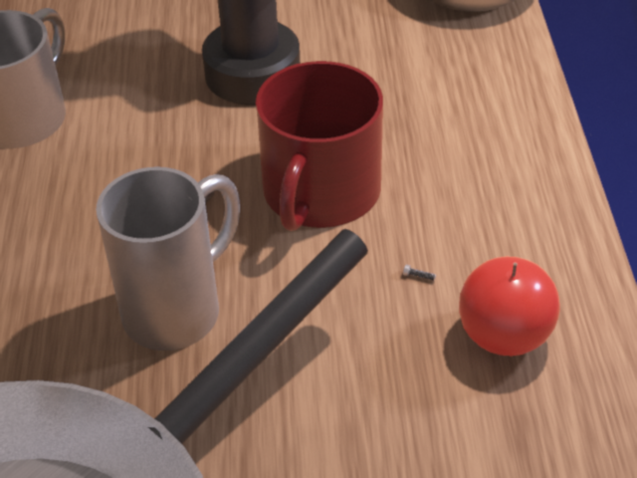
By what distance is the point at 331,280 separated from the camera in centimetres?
68.3

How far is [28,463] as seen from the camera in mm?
667

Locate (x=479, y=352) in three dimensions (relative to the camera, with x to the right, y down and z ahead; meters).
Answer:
(0.103, 0.073, 0.722)

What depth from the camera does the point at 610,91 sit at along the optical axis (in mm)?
1844

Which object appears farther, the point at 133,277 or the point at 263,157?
the point at 263,157

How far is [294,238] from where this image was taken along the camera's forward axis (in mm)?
796

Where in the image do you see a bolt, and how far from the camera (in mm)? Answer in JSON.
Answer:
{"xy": [418, 273], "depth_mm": 763}

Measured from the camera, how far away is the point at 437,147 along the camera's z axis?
85.9 centimetres

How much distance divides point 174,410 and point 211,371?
3.1 centimetres

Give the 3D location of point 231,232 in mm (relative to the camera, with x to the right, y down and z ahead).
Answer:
(-58, -4, 752)

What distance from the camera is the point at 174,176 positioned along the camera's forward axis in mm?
698

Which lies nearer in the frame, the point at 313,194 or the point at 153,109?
the point at 313,194

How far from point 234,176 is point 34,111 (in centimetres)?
16.2

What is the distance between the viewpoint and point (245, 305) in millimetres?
754

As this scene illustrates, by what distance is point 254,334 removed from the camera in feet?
2.169

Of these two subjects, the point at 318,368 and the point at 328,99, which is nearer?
the point at 318,368

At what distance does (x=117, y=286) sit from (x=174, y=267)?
48mm

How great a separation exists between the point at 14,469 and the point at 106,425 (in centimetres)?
6.4
